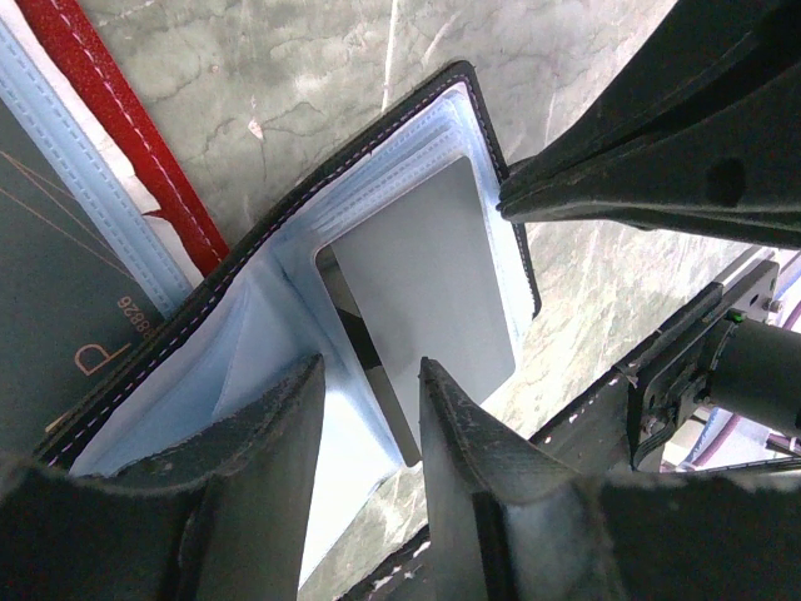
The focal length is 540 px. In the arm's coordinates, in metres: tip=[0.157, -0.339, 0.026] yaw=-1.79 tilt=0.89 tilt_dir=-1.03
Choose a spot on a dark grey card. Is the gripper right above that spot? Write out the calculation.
Dark grey card: pixel (8, 309)
Spot straight below the gripper: (367, 366)
Offset right in the picture ≈ -0.078 m
Offset up in the picture ≈ 0.033 m
Picture right, in the arm's axes = (cos(yaw), sin(yaw)) = (cos(-1.79), sin(-1.79)) = (-0.217, -0.976)
Picture up, in the arm's axes = (-sin(yaw), cos(yaw)) = (0.976, -0.217)
Move = offset right * picture right + offset up * picture up = -0.078 * (-0.217, -0.976) + 0.033 * (0.976, -0.217) = (0.049, 0.069) m
New position = tip + move = (0.157, -0.339) + (0.049, 0.069) = (0.206, -0.270) m
Length of the move = sqrt(0.049^2 + 0.069^2) = 0.085 m
Lined up (within 0.02 m)? 0.085 >= 0.02, so no
